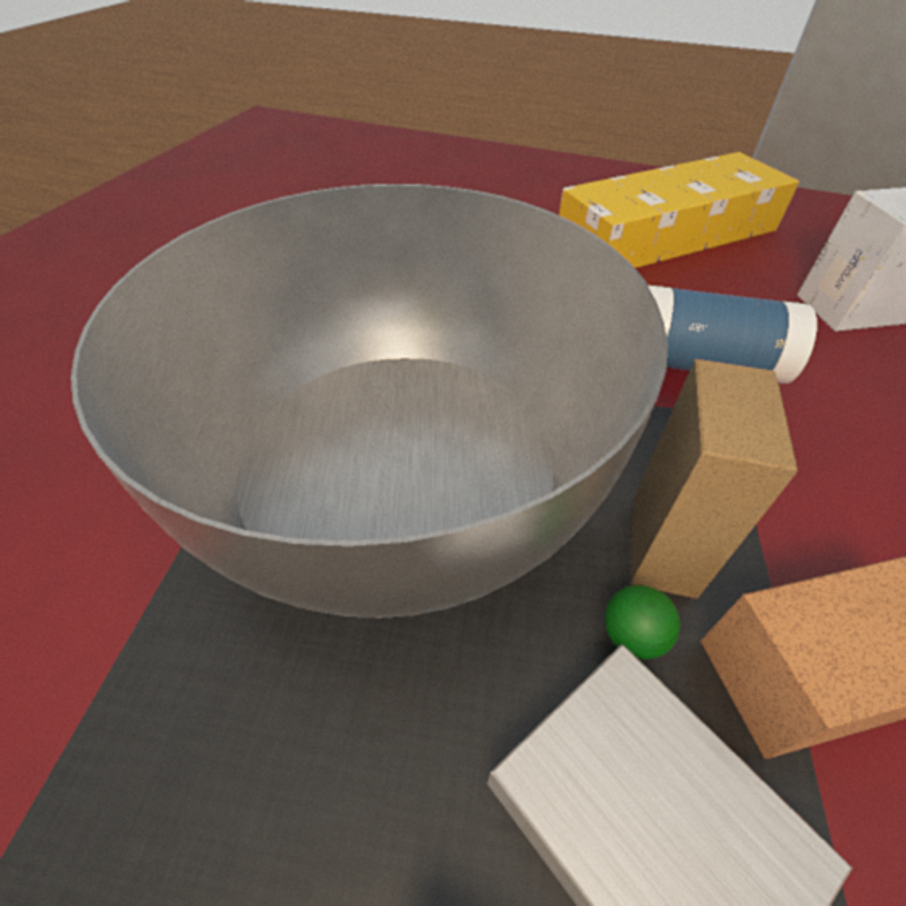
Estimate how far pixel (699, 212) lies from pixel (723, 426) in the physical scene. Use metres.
0.32
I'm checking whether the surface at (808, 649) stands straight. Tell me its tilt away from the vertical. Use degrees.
90
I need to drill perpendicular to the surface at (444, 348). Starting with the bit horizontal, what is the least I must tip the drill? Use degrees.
35
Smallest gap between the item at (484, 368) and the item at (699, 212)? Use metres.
0.14
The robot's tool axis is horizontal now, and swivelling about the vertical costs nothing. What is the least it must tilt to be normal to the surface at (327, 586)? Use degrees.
4
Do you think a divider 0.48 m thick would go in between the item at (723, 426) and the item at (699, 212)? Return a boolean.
False
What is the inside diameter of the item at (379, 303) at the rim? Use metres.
0.23
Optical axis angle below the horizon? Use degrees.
49
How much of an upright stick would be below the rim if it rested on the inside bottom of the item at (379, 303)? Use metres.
0.10
